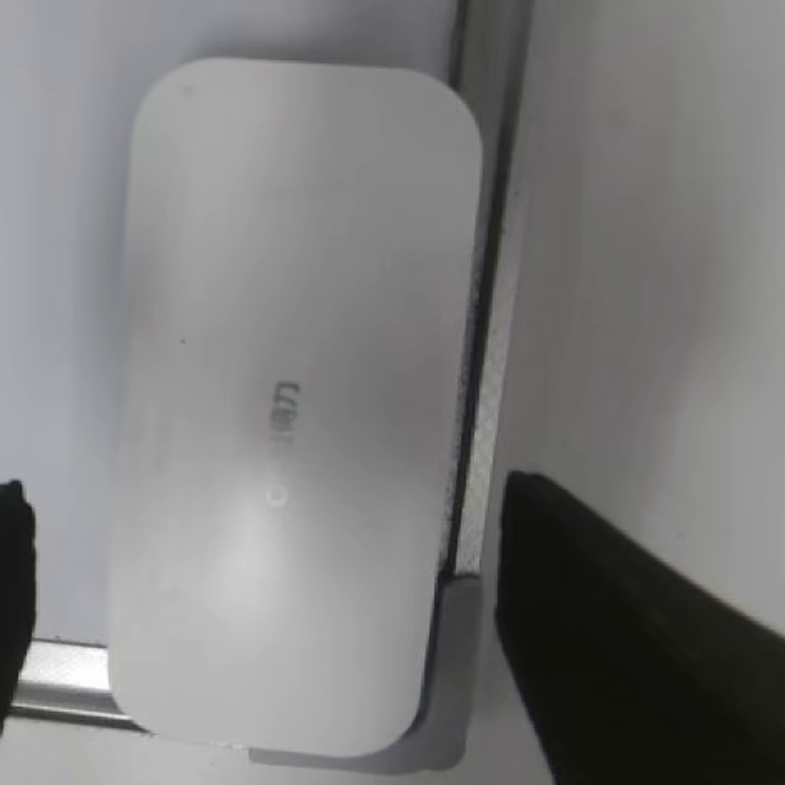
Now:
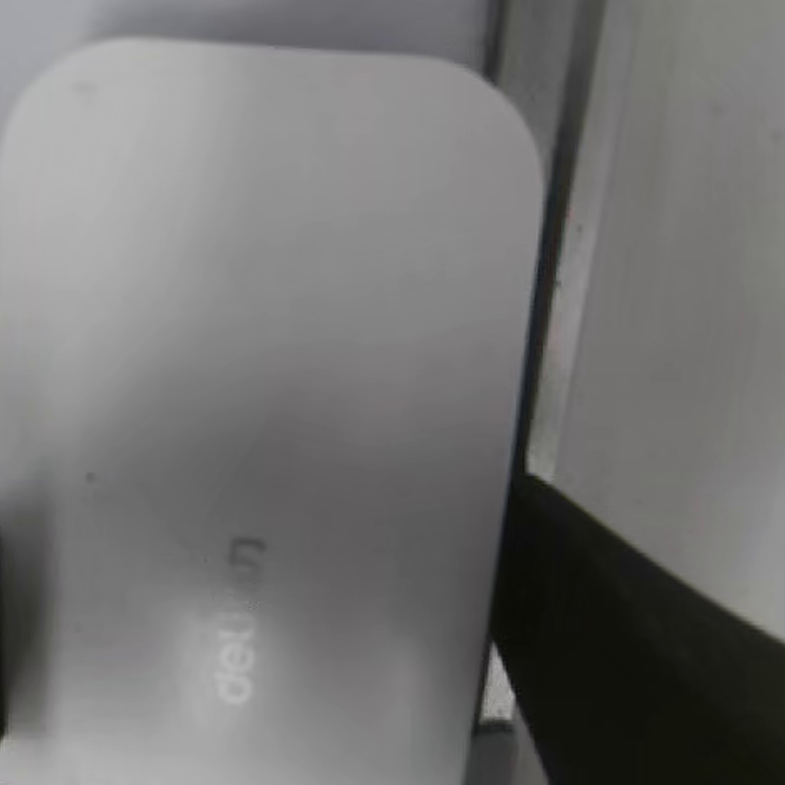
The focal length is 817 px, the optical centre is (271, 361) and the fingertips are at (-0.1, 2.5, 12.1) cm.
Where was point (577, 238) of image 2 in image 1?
[515, 198]
